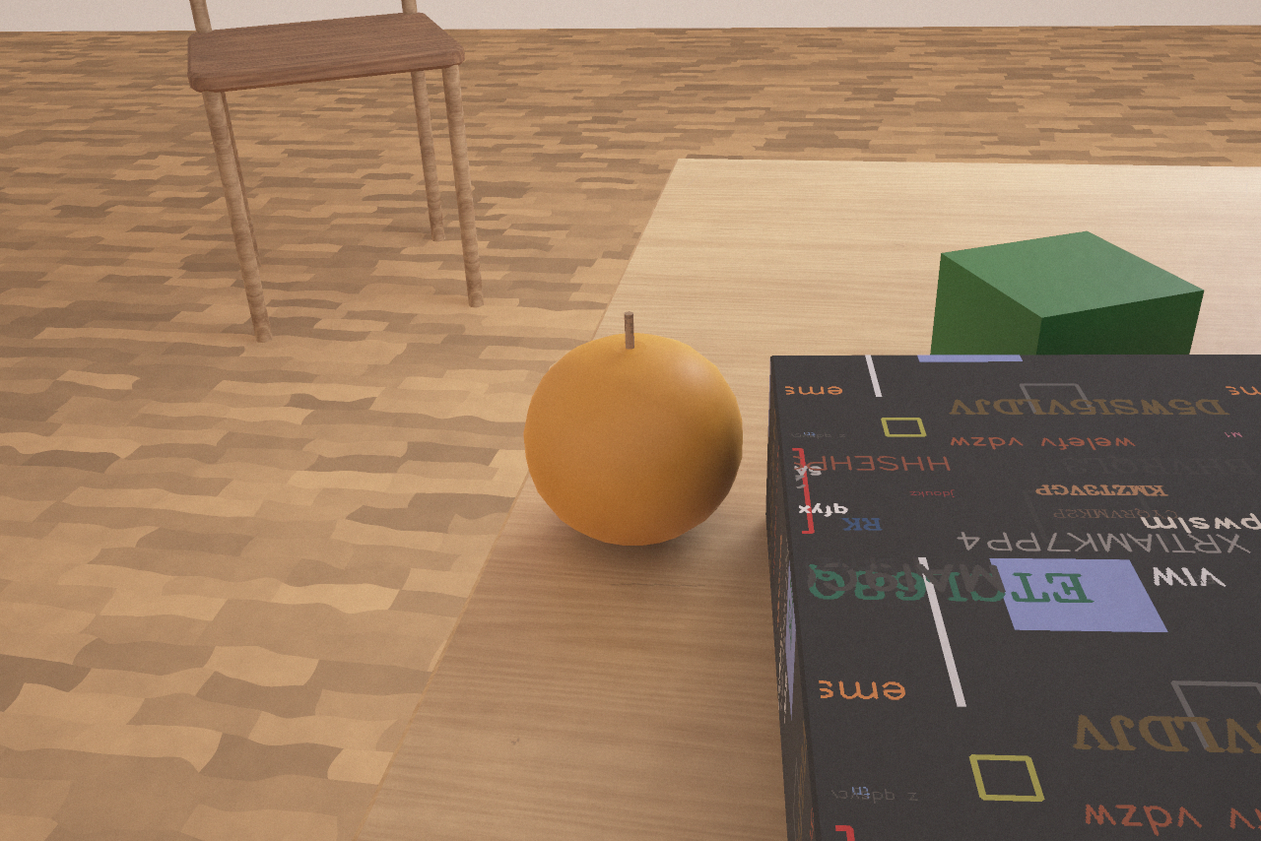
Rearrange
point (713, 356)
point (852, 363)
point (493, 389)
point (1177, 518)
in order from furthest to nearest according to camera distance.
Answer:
point (493, 389), point (713, 356), point (852, 363), point (1177, 518)

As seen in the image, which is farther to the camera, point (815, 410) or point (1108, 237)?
point (1108, 237)

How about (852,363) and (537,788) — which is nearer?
(537,788)

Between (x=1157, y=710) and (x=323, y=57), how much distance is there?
1832 mm

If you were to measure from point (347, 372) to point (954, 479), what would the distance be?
1678 millimetres

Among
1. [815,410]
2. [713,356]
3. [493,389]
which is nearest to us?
[815,410]

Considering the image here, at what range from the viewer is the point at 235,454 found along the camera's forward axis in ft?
5.298

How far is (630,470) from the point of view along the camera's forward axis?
0.950 ft

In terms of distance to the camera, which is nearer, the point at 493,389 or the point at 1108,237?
the point at 1108,237

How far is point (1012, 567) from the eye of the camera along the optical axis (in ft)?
0.721

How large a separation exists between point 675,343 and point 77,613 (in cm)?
121.9

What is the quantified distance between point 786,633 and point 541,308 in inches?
72.07

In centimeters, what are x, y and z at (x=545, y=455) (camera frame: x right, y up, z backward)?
(-2.3, -0.9, -30.0)

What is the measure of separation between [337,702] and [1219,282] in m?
0.950

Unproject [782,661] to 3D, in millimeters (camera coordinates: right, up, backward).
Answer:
(34, -53, -247)

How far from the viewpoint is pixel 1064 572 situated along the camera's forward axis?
218mm

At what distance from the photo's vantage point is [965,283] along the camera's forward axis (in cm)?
35.3

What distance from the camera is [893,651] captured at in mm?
200

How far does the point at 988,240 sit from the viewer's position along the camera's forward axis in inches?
20.72

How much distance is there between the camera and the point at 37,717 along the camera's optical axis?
3.795 ft

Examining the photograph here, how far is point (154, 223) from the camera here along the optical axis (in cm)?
254.2

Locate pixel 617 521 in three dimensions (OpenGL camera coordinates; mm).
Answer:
(-4, -27, -298)

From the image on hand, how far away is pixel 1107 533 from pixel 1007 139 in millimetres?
2900
